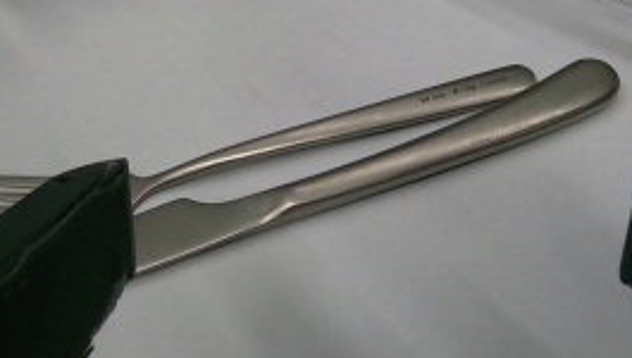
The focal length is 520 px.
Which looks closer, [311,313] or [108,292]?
[108,292]

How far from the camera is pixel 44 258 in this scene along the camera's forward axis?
0.218ft

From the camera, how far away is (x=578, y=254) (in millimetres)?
129

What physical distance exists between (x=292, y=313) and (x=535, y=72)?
107 mm

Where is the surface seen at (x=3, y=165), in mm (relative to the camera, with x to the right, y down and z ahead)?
(-115, -5, 192)

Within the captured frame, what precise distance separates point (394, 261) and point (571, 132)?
65 millimetres

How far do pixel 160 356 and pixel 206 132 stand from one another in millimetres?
75

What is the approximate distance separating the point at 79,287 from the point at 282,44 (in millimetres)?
141

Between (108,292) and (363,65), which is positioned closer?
(108,292)

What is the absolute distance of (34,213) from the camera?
7.1cm

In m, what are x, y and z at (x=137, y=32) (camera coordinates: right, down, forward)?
(-0.078, -0.064, 0.222)

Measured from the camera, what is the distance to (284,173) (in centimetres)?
16.3

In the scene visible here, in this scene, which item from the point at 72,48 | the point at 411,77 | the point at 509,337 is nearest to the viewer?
the point at 509,337

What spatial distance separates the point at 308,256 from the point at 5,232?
0.289 feet

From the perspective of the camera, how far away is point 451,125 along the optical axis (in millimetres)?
157

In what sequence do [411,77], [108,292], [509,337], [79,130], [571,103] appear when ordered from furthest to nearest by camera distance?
[79,130] → [411,77] → [571,103] → [509,337] → [108,292]

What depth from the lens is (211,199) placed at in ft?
0.535

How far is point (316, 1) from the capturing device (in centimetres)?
20.8

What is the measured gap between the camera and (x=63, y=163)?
18.6 centimetres

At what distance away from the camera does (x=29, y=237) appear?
6.5 centimetres

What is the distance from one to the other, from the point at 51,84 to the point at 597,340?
0.694ft

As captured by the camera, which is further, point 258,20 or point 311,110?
point 258,20

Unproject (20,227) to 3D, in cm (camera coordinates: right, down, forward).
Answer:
(-3.8, 0.6, 6.7)
